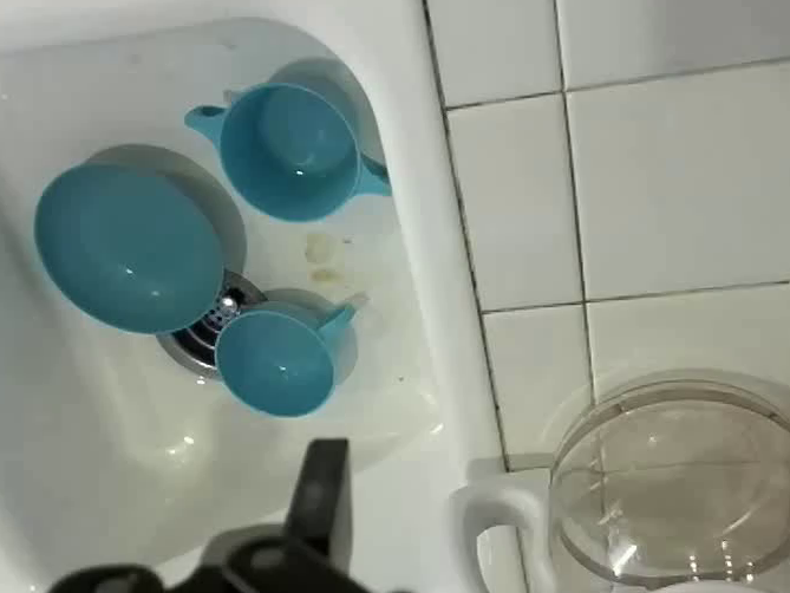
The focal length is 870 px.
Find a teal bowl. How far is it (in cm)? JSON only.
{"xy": [131, 249], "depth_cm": 69.0}
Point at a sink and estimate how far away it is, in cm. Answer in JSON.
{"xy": [404, 169], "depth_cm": 43.4}
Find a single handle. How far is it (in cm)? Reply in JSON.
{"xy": [274, 362], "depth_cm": 72.3}
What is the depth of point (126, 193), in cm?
66.1
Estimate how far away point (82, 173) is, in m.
0.646
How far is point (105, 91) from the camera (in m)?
0.623
